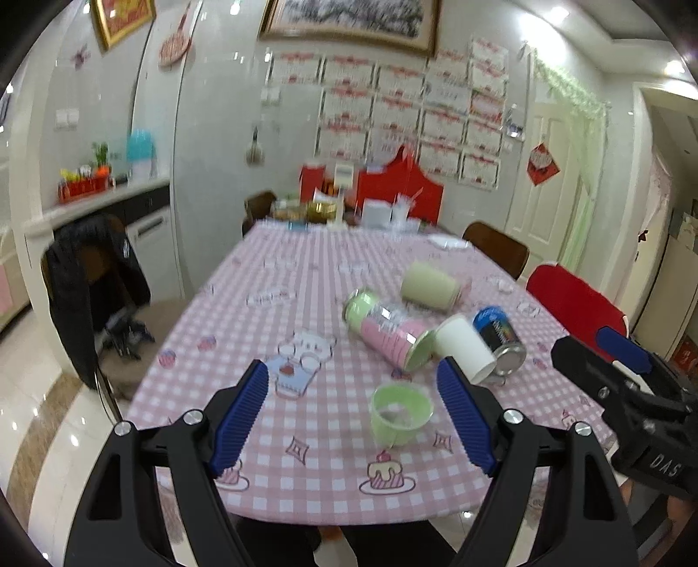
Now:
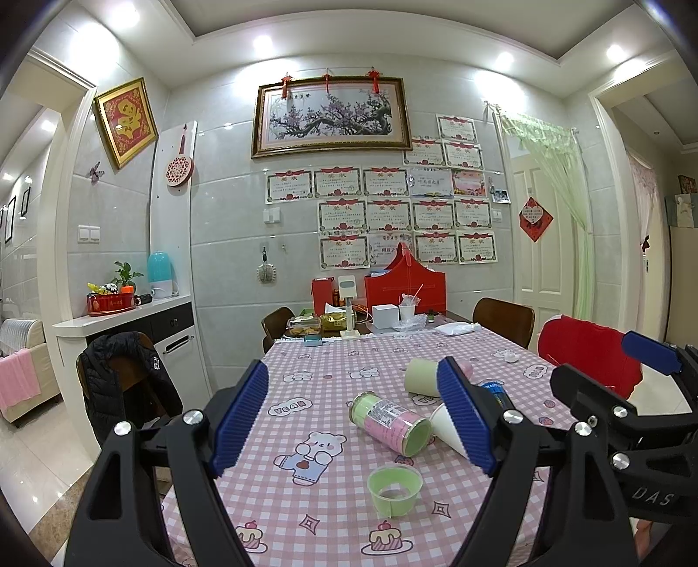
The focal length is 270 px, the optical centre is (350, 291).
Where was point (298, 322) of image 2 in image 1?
[283, 208]
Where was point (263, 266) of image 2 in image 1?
[252, 146]
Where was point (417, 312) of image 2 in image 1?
[409, 216]
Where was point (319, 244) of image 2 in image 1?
[316, 131]
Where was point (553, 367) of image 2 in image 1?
[545, 311]
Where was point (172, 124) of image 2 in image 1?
[174, 4]
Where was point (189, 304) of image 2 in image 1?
[167, 186]
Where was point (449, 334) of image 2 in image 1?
[442, 247]
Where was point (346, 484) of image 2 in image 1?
[337, 399]
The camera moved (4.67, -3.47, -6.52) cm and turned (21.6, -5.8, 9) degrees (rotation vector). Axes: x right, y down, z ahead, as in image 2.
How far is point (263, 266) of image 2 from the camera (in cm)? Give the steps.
Match in image 1: (252, 146)
Lens distortion: too large to triangulate
Depth by eye ≈ 148.4 cm
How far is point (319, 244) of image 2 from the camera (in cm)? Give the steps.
Match in image 1: (316, 131)
Lens distortion: too large to triangulate
Depth by eye ≈ 148.4 cm
